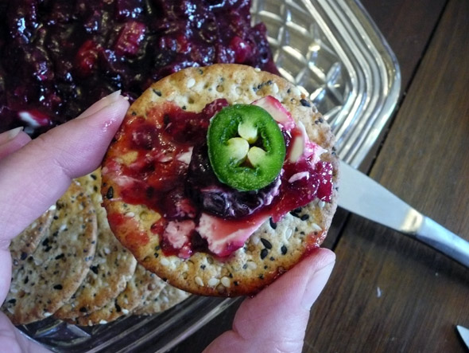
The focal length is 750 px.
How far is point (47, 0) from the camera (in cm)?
24.8
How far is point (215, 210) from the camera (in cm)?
18.8
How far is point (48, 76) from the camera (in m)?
0.24
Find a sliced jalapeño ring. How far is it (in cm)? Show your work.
Pixel: (246, 147)
Edges: (232, 105), (258, 189)
Apparent size = sqrt((258 - 232)^2 + (189 - 105)^2) = 88 px
Actual size ≈ 2.1 cm
Distance = focal length * actual size / apparent size = 750 * 2.1 / 88 = 17.9 cm
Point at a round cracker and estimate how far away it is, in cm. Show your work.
Pixel: (261, 243)
Edges: (218, 294), (226, 64)
Apparent size = sqrt((226 - 218)^2 + (294 - 64)^2) = 230 px
Actual size ≈ 6.2 cm
Distance = focal length * actual size / apparent size = 750 * 6.2 / 230 = 20.2 cm
